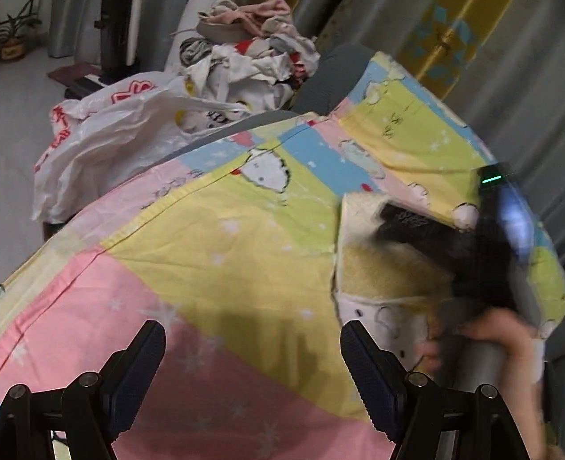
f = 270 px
The spot at pixel (71, 226) is at a depth of 15.1 cm.
Of the spot at pixel (52, 365) and the spot at pixel (136, 42), the shallower in depth is the spot at pixel (52, 365).
Between the spot at pixel (52, 365) and the spot at pixel (136, 42), the distance is 118.6 cm.
From where the picture was taken, the spot at pixel (30, 173) is about 55.4 cm away.
